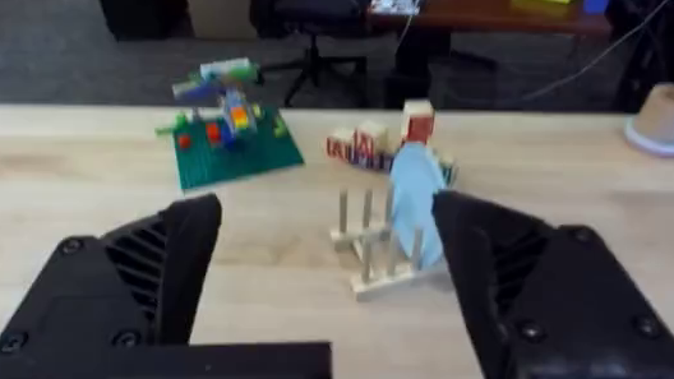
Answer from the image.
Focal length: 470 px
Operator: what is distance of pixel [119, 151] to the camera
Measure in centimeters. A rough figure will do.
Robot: Approximately 65 cm.
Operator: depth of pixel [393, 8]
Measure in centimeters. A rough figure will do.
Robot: 136 cm from the camera.
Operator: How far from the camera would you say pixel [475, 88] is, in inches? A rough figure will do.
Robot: Around 102 in.
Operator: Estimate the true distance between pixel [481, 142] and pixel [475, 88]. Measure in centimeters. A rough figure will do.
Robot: I get 207 cm.
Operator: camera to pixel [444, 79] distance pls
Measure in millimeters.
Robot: Roughly 2669 mm from the viewpoint.
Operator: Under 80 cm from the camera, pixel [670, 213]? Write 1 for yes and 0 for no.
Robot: 1
